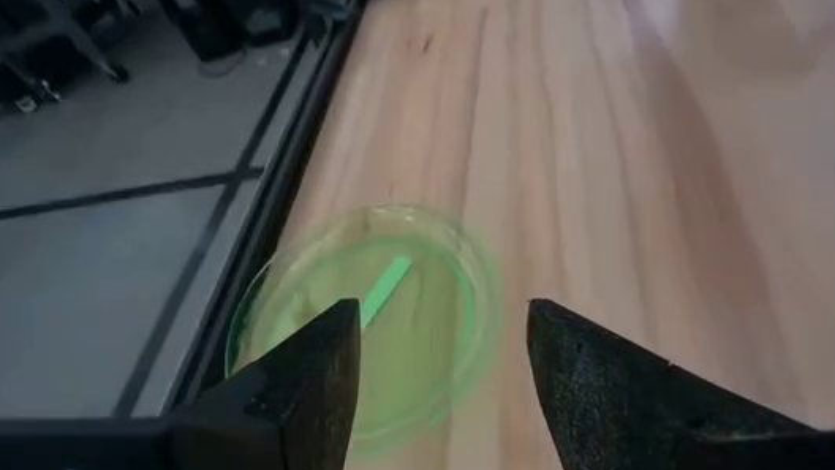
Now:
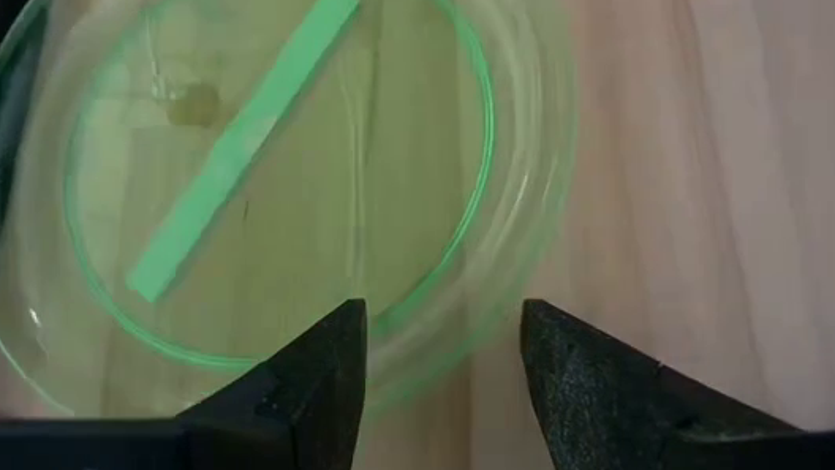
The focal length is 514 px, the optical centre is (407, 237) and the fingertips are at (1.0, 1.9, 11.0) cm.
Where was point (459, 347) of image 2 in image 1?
[445, 411]
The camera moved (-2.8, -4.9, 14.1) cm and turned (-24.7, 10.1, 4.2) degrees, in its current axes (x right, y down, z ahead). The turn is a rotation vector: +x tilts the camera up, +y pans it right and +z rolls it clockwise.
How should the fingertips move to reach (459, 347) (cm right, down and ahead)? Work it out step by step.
Match in image 1: (445, 411)
Lens distortion: small
Corrected for the turn = (445, 411) rotated by (24.7, -10.1, -4.2) degrees = (357, 183)
Parallax in y = 183 - 347 = -164 px
Pixels from centre = 183 - 237 = -54 px
Depth = (focal length * move down - pixels from centre * move ahead) / parallax = (514 * (-4.9) - (-54) * 14.1) / (-164) = (-2518.6 - (-761.4)) / (-164) = -1757.2 / (-164) = 10.7 cm
Right of the camera = (x - centre x) * depth / focal length = (459 - 407) * 10.7 / 514 = 1.1 cm
Down from the camera = (y - centre y) * depth / focal length = (347 - 237) * 10.7 / 514 = 2.3 cm
Offset = (right, down, depth) - fingertips = (1.1, 2.3, 10.7) - (1.0, 1.9, 11.0) = (0.1, 0.4, -0.3) cm
Between the fingers? yes
